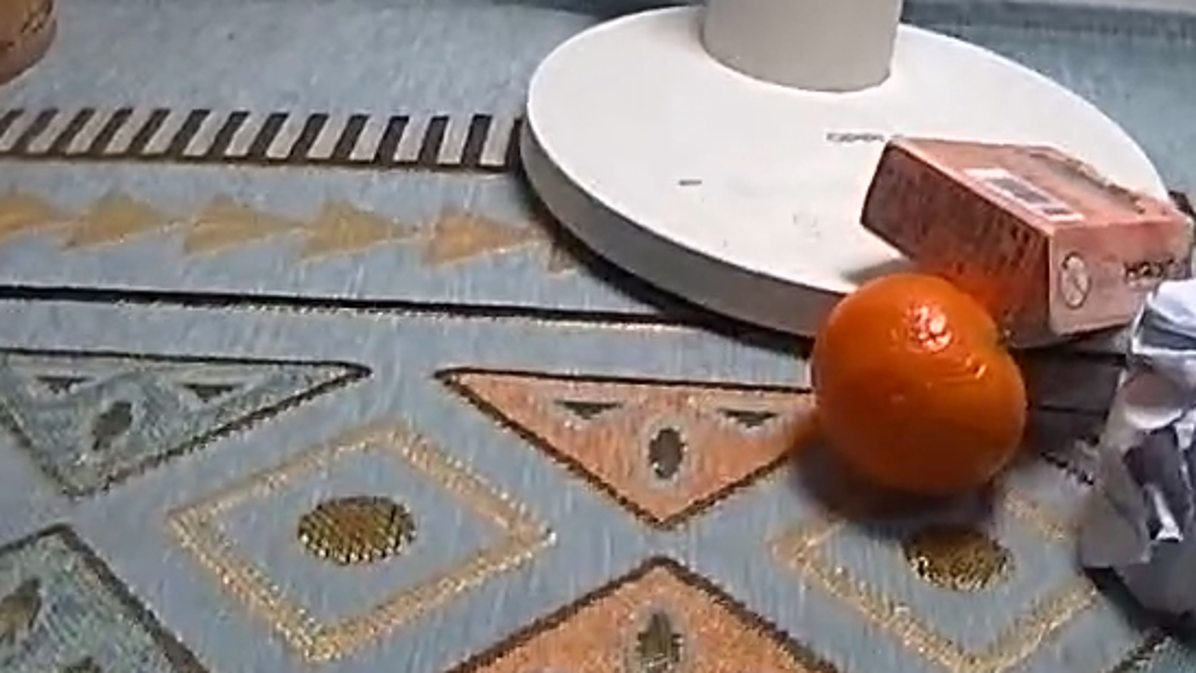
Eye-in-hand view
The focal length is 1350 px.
If this photo were placed immediately to the left of another photo, would the orange at 923,394 be closer to the join than to this photo's outer edge?
Answer: yes
Would cropping away the left half of this picture keep the orange at 923,394 in view?
Answer: yes
